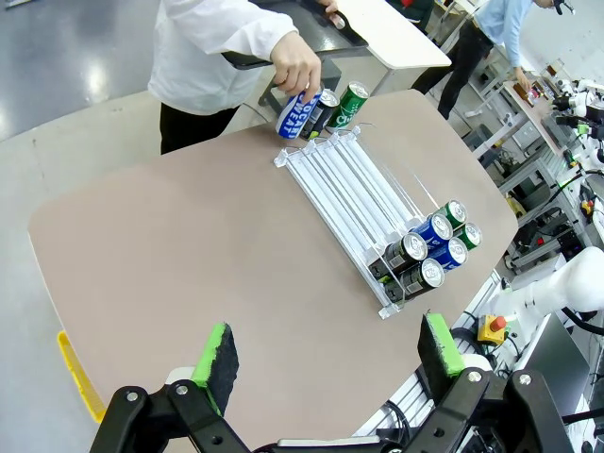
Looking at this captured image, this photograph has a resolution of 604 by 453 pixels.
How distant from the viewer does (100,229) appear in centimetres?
48.5

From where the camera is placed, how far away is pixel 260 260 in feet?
1.91

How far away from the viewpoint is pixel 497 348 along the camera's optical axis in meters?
0.90

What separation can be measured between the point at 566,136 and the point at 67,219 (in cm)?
225.1

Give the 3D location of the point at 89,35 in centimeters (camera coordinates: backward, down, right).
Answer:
(-170.6, -145.0, -153.0)

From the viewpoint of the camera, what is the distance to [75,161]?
1.39 meters

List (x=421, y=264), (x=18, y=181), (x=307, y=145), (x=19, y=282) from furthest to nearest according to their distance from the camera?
(x=18, y=181), (x=19, y=282), (x=307, y=145), (x=421, y=264)

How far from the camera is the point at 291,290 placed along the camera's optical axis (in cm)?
58.3

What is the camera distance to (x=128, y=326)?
1.477 feet

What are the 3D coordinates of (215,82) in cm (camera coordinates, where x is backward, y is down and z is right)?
(-69.2, -36.2, -20.9)

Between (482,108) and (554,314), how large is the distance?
276.8 cm

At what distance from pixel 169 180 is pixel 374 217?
42.3 centimetres

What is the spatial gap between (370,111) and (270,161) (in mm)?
386

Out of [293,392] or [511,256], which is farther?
[511,256]

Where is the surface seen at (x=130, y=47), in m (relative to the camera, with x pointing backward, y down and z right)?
(-1.804, -1.310, -1.190)

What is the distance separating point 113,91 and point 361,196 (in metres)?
1.73

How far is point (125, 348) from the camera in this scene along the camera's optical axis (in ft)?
1.43

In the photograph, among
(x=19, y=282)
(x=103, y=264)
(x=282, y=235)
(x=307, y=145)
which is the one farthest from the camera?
(x=19, y=282)

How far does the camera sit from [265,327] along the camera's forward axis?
53.7 cm

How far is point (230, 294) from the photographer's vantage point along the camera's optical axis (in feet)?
1.76

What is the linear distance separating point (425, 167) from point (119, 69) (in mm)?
1914

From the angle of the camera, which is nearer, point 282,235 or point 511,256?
point 282,235

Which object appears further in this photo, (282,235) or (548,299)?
(548,299)
